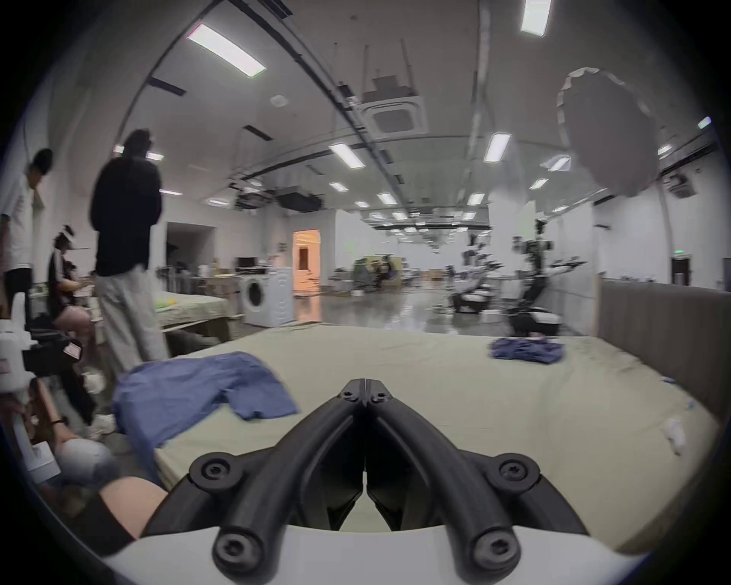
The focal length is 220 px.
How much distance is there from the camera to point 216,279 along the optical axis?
113.19 inches

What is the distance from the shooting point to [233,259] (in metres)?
6.721

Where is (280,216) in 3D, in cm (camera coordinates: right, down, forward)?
(-331.2, -296.3, 768.0)

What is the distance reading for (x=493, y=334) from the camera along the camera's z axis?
8.397 feet

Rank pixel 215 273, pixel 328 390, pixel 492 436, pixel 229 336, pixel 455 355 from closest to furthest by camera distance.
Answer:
pixel 492 436 → pixel 328 390 → pixel 455 355 → pixel 229 336 → pixel 215 273

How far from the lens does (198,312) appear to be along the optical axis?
1372mm

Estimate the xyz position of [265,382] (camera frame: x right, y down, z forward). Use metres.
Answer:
(-0.290, 0.259, 0.552)

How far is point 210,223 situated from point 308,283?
4.253 m

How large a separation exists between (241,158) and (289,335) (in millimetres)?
8187

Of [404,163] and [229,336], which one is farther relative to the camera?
[404,163]

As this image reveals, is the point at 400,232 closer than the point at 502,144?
No

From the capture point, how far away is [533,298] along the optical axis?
2215mm

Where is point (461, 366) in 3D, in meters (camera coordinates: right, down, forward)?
(0.350, 0.269, 0.715)

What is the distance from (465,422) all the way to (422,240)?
8.266 meters

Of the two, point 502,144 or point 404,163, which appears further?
point 404,163

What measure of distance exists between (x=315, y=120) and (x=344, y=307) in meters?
5.360

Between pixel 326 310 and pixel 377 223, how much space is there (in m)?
4.980

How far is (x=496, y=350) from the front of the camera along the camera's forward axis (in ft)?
2.616

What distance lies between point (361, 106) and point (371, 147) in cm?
203.1

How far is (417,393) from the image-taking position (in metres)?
0.554

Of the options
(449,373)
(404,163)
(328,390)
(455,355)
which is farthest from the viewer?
(404,163)

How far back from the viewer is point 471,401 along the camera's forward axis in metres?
0.488

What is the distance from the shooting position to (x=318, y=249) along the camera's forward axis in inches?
313.52
